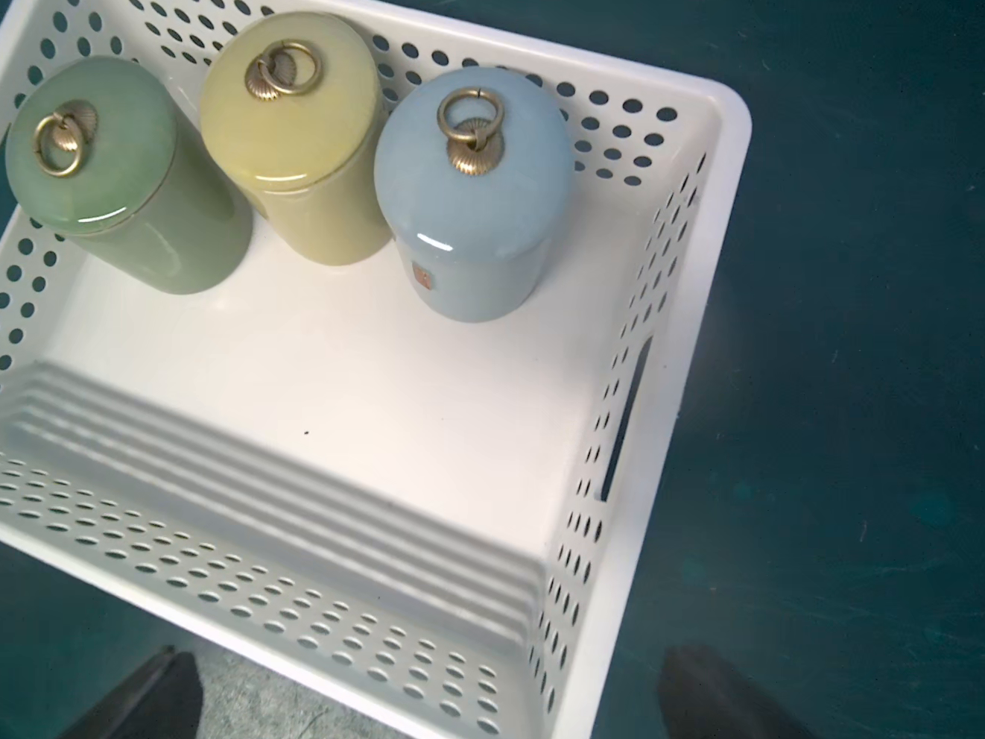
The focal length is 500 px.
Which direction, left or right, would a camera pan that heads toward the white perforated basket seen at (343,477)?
Left.
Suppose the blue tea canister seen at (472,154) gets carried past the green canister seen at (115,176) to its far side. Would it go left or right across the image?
Left.
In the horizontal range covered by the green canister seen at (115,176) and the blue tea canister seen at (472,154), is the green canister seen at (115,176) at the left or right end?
Left.
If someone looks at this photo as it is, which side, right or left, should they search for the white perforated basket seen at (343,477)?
Left.
